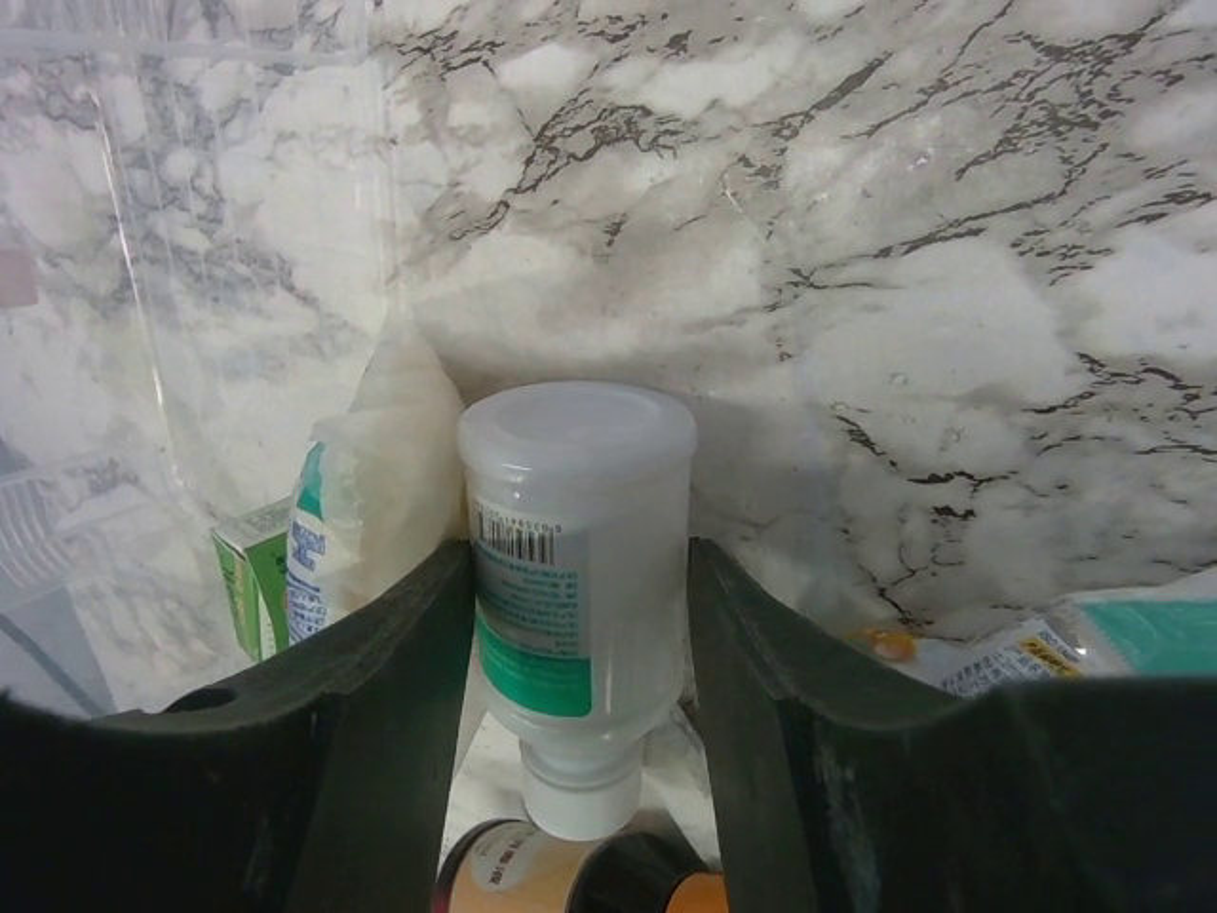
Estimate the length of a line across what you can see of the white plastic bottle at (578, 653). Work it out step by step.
True size ≈ 10.4 cm
Edges: (578, 381), (578, 841)
Size in the image = 841 - 381 = 460 px
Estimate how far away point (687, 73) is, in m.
0.13
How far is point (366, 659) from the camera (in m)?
0.09
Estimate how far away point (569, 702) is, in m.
0.14
